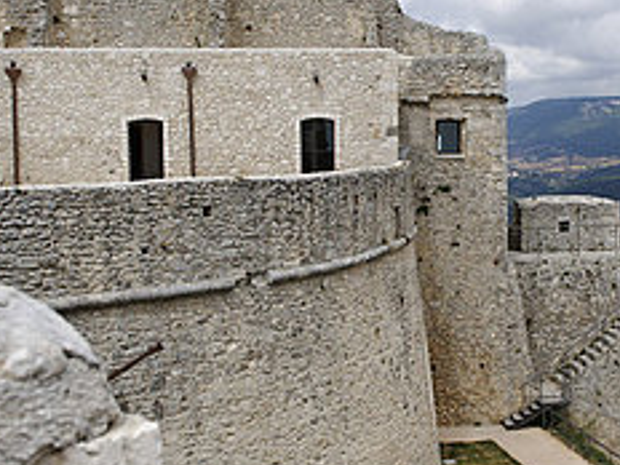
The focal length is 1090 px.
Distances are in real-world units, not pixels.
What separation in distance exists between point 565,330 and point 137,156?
8.90 metres

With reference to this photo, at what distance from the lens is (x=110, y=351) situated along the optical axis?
37.6 feet

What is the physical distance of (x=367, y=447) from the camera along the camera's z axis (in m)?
14.1

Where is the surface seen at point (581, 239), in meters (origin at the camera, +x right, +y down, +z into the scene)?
(5.53, 0.14, 21.68)

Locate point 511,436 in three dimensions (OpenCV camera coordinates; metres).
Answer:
(3.63, 3.68, 19.34)

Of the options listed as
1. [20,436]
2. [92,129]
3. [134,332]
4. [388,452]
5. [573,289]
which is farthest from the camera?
[573,289]

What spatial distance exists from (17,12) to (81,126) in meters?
5.23

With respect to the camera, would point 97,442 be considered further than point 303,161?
No

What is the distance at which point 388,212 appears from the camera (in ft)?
51.4

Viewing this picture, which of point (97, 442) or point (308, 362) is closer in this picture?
point (97, 442)

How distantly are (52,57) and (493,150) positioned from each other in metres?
7.71

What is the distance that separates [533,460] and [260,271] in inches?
297

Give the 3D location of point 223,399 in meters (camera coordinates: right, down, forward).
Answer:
(-0.93, 1.84, 12.23)

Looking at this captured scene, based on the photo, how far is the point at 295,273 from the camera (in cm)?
1295

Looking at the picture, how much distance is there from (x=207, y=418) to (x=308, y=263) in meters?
2.28

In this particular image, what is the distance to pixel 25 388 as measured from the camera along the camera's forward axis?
101 inches

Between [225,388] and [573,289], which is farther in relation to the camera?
[573,289]

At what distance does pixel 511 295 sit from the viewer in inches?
797

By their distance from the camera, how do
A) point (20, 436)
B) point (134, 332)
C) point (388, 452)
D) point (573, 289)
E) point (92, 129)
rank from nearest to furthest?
point (20, 436)
point (134, 332)
point (388, 452)
point (92, 129)
point (573, 289)

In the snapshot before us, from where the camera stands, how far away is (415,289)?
17518 millimetres

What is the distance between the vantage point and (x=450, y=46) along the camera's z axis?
942 inches

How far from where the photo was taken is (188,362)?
1196cm

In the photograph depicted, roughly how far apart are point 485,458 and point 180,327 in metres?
7.91
